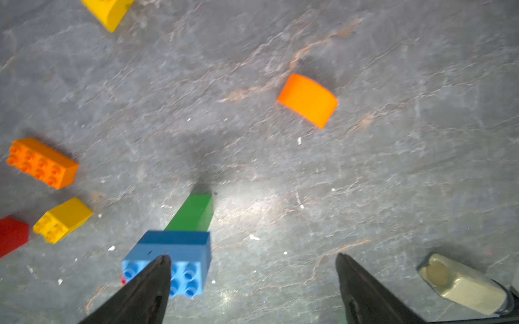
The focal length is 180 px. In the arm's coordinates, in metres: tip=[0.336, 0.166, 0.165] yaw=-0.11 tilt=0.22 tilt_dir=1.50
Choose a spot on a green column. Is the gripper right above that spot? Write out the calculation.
Green column: pixel (193, 216)
Going straight down, the gripper lands at: (256, 172)
Offset right in the image: about -0.070 m
Offset up in the image: about -0.034 m
Image right, in the arm's axes = (cos(yaw), sin(yaw)) = (cos(-0.11), sin(-0.11)) = (0.994, -0.110)
Image up, in the arm's axes = (-sin(yaw), cos(yaw)) = (0.110, 0.994)
Move = offset right * image right + offset up * image up = -0.070 * (0.994, -0.110) + (-0.034) * (0.110, 0.994) = (-0.073, -0.026) m
New position = tip + move = (0.336, 0.166) + (-0.073, -0.026) = (0.263, 0.140) m
Length of the move = sqrt((-0.073)^2 + (-0.026)^2) = 0.077 m
Lined up (within 0.02 m)? 0.077 >= 0.02, so no
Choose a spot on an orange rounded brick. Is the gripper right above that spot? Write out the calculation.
Orange rounded brick: pixel (303, 96)
Going straight down, the gripper lands at: (256, 172)
Offset right in the image: about 0.048 m
Offset up in the image: about 0.090 m
Image right, in the arm's axes = (cos(yaw), sin(yaw)) = (cos(-0.11), sin(-0.11)) = (0.994, -0.110)
Image up, in the arm's axes = (-sin(yaw), cos(yaw)) = (0.110, 0.994)
Move = offset right * image right + offset up * image up = 0.048 * (0.994, -0.110) + 0.090 * (0.110, 0.994) = (0.058, 0.084) m
New position = tip + move = (0.336, 0.166) + (0.058, 0.084) = (0.394, 0.250) m
Length of the move = sqrt(0.058^2 + 0.084^2) = 0.102 m
Lined up (within 0.02 m)? 0.102 >= 0.02, so no
